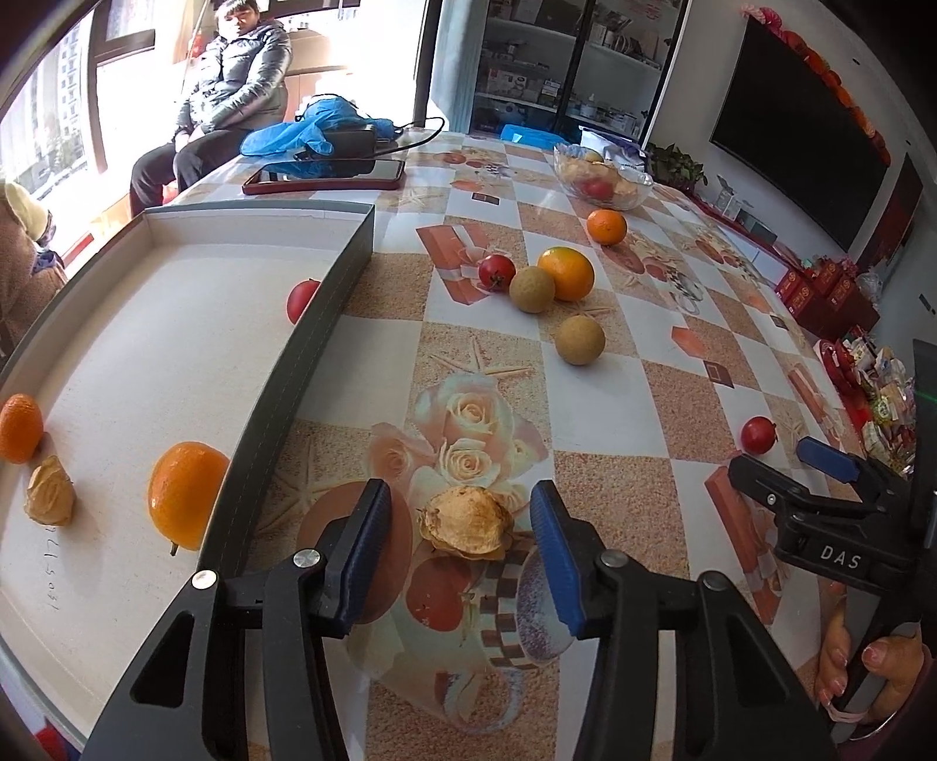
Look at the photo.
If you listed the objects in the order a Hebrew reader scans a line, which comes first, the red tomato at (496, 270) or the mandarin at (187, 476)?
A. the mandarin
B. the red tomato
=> B
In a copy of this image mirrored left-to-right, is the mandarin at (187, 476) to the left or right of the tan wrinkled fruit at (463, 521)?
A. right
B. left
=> A
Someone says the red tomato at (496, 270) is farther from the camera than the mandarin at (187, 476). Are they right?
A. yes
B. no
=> A
